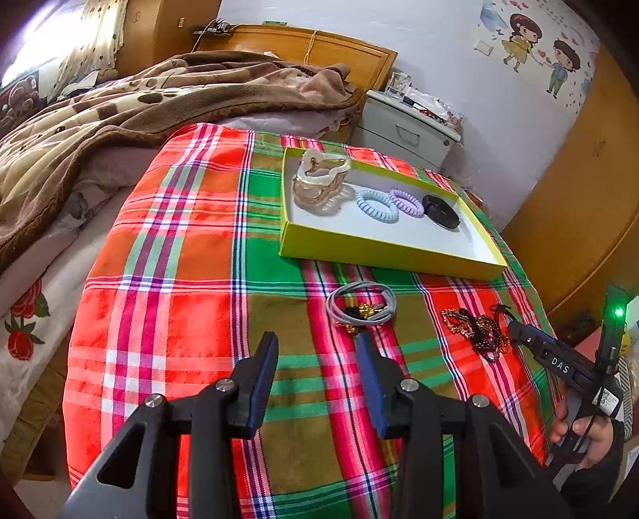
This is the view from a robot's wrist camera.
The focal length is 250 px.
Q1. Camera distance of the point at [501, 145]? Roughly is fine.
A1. 92 cm

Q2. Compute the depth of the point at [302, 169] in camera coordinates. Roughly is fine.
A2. 22 cm

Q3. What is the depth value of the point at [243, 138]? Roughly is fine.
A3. 30 cm

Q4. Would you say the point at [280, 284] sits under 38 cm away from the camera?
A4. Yes

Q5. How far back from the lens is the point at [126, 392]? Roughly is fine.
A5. 10 cm

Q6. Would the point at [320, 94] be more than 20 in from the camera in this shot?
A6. Yes

